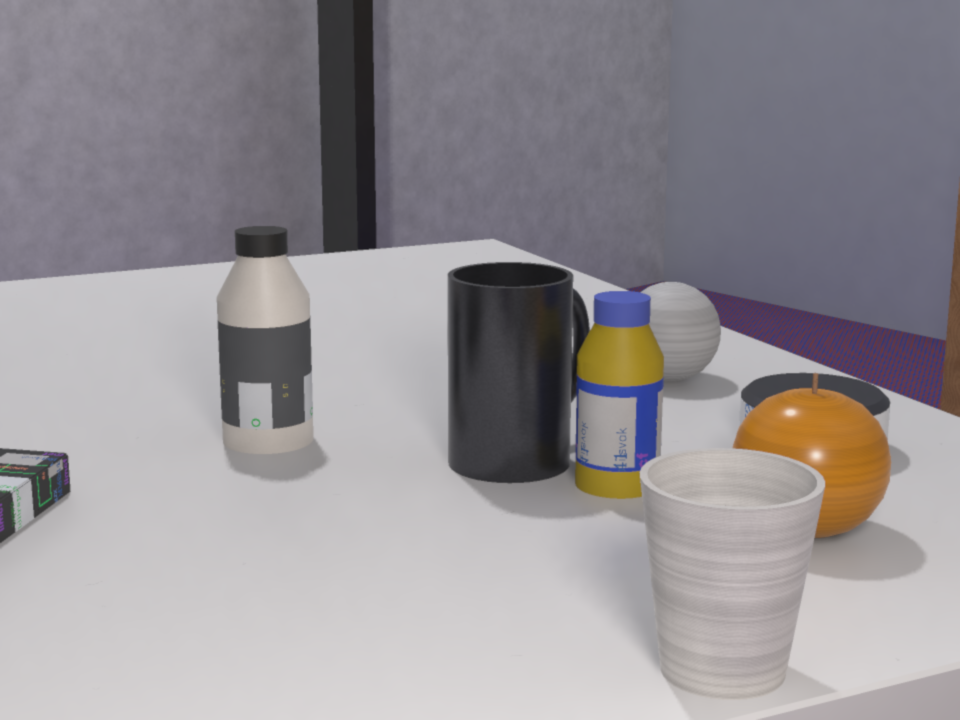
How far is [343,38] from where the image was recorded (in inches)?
148.07

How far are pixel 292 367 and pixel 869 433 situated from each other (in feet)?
1.08

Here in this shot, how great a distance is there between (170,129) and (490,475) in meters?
3.05

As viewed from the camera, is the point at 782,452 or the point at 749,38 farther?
the point at 749,38

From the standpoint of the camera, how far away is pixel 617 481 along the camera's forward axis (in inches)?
32.12

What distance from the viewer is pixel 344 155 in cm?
384.5

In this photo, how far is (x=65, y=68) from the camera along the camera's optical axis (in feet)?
11.55

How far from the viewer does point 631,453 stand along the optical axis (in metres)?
0.81

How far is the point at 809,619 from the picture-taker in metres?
0.67

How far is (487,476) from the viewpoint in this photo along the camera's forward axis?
2.765ft

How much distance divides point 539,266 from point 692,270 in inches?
164.19

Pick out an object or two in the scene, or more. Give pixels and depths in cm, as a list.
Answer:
- ball (683, 328): 100.0 cm
- bottle (264, 347): 87.2 cm

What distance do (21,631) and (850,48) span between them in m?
4.07

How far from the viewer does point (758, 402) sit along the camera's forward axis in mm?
875

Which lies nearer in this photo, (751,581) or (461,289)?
(751,581)

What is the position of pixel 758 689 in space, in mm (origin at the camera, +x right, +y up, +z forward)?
(109, -129, 601)

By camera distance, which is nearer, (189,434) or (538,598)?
(538,598)

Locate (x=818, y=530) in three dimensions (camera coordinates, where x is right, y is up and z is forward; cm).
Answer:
(16.4, -8.2, 74.3)
